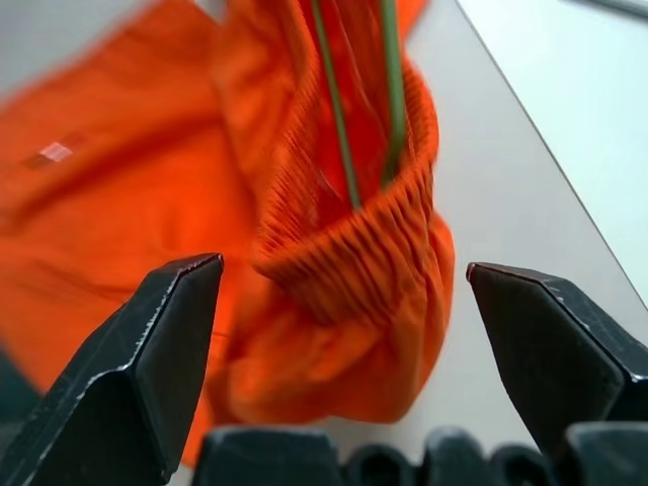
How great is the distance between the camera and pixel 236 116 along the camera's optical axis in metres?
0.238

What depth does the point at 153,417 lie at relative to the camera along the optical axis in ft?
0.202

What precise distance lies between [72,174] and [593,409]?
0.843 feet

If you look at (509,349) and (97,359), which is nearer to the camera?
(97,359)

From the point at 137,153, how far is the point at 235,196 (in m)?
0.065

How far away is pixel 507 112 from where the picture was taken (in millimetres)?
331

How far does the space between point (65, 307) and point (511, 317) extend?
0.210 m

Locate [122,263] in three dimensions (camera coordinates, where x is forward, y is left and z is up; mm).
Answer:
(217, 107, -14)

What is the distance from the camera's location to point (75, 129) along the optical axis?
0.236 metres

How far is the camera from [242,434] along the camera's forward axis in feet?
0.172

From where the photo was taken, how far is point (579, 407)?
6.4cm

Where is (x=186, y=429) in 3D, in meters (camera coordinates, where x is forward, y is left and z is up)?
(0.075, 0.025, -0.036)

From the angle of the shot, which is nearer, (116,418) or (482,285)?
(116,418)

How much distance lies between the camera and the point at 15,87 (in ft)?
0.789

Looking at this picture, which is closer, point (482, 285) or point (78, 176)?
point (482, 285)

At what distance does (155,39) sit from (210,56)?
3.8cm

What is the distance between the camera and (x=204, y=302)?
87 mm

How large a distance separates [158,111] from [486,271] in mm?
229

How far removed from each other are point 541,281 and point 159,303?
0.070 metres

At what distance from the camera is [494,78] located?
1.123ft

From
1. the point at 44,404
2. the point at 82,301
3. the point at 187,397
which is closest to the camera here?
the point at 44,404

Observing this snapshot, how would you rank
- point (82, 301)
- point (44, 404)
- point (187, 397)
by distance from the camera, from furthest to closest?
point (82, 301), point (187, 397), point (44, 404)

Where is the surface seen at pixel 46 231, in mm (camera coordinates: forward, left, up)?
(216, 149, 4)
